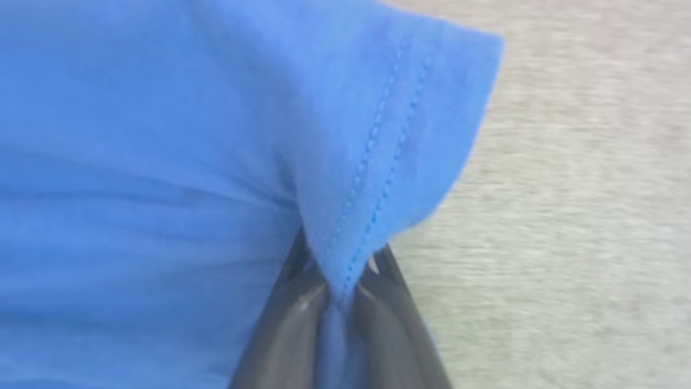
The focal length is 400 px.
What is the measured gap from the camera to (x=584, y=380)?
11.3 centimetres

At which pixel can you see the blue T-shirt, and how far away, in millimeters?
(48, 177), 88 millimeters

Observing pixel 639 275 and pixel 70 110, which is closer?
pixel 70 110

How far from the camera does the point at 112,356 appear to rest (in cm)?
9.8

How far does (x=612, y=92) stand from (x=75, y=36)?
0.411 ft

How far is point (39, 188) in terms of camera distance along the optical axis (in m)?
0.09

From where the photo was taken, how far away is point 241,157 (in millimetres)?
88

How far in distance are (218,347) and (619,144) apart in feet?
0.36

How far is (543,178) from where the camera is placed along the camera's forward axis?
3.99 inches

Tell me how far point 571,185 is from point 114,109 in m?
0.11

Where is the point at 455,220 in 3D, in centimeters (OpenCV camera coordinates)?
(2.7, 0.6, 10.1)

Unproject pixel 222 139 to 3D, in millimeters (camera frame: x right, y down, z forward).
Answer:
(-27, -12, 87)

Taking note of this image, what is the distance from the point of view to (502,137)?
0.324 ft

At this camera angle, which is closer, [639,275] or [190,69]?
[190,69]

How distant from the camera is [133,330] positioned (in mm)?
97

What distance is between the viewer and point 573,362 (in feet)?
0.36

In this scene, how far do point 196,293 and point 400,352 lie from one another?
0.05m
